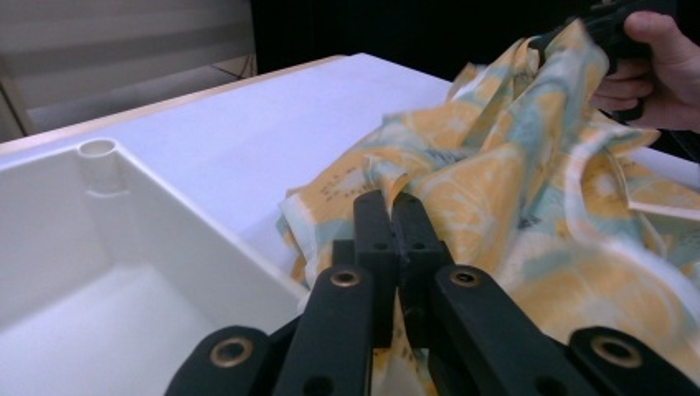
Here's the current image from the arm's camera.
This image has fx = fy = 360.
Question: What's the straight distance from the point at column 147, row 231 over to the point at column 146, row 205, in millimetres? Use a full sentence.
Answer: The vector from the point at column 147, row 231 to the point at column 146, row 205 has a length of 23 millimeters.

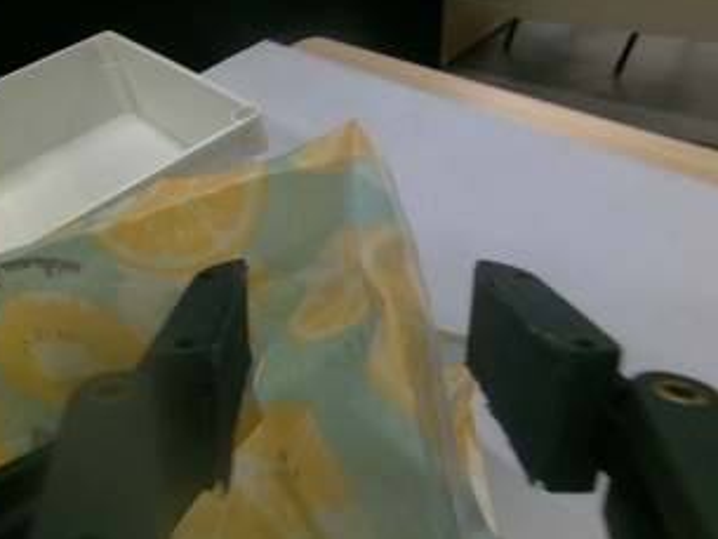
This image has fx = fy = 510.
Question: What's the straight distance from the point at column 107, row 17 over to the point at column 483, row 78, in millimetres? Use a full sentence.
Answer: The vector from the point at column 107, row 17 to the point at column 483, row 78 has a length of 1235 millimeters.

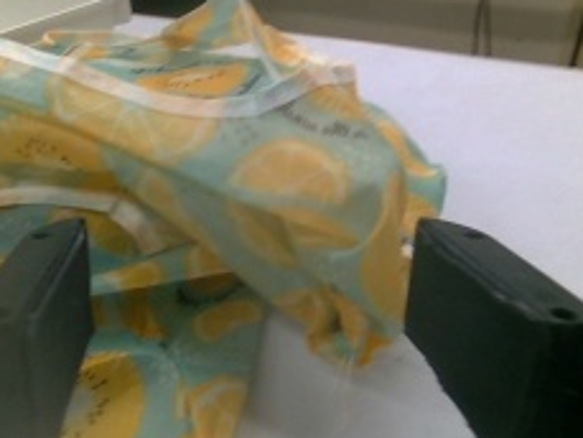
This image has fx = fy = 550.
Question: What's the straight distance from the point at column 395, row 347 over to the point at column 29, row 146, in millimetres? Use a full sentence.
Answer: The vector from the point at column 395, row 347 to the point at column 29, row 146 has a length of 159 millimeters.

